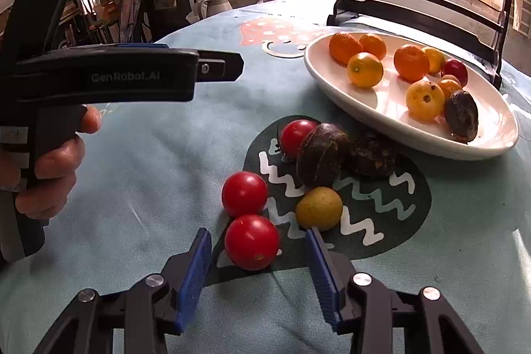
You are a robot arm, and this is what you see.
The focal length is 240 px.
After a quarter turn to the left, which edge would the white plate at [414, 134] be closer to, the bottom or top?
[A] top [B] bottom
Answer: A
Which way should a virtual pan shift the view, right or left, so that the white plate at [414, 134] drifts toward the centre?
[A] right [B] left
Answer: A
